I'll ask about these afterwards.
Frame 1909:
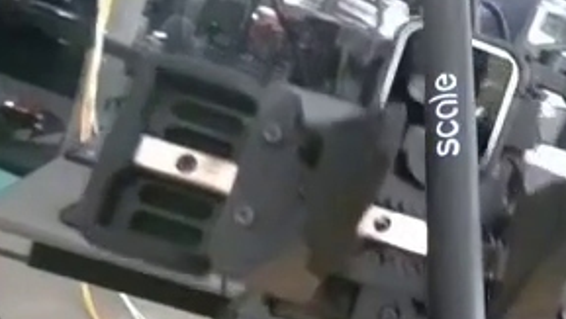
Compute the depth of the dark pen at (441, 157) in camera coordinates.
10.5 cm.
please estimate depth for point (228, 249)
18.9 cm.
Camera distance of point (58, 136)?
349.4 cm.
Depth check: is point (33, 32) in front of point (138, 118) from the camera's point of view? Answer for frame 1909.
No.
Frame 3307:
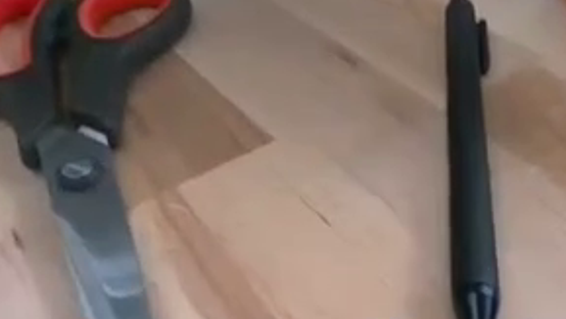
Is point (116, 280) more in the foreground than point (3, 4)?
Yes.
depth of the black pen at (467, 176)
14.5 cm.
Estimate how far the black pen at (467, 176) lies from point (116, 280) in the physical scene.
8.0 cm.
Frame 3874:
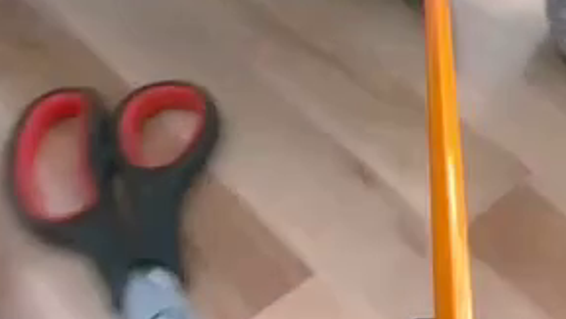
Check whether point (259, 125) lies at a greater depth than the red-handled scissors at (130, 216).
Yes.
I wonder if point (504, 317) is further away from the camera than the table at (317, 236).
No.
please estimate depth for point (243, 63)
28.0 cm.
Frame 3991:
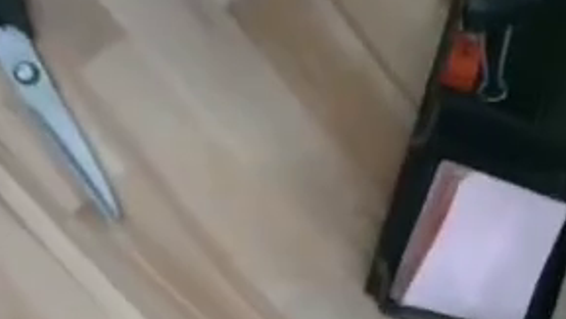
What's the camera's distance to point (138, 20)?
33.1 cm.
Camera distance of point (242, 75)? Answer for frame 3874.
27.6 cm.
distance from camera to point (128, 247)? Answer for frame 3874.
21.3 cm.
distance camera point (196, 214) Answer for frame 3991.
33.1 cm.
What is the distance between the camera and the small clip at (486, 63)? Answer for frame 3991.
31.6 cm.
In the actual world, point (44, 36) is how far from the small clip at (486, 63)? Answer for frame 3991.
21.2 cm.
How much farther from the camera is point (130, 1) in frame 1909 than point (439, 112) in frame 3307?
325.7 cm.
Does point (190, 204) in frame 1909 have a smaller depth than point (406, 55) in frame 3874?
Yes.
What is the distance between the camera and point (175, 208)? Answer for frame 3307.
15.9 cm.
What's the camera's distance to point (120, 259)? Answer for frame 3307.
14.3 cm.
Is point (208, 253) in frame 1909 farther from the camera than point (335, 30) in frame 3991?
No.
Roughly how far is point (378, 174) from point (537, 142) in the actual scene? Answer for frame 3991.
8.3 cm.
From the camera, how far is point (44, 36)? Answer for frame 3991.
33.2 cm.
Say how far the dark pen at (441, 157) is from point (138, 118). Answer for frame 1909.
11.8 cm.
